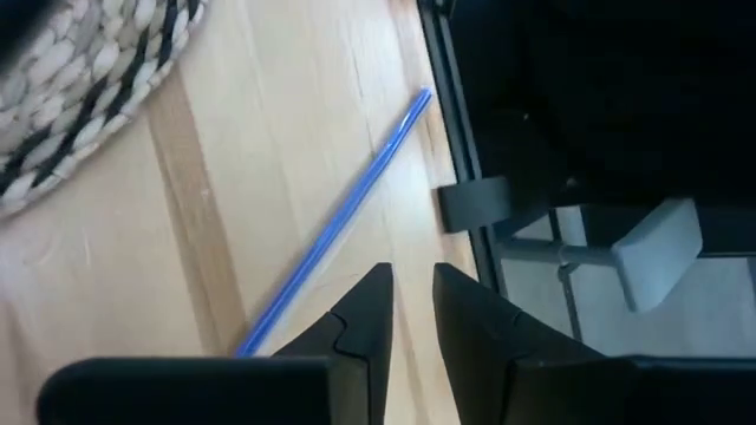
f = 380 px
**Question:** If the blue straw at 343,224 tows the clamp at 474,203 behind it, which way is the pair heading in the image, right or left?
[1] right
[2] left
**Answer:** 2

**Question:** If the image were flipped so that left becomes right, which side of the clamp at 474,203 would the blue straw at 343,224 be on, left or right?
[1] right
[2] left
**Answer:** 1

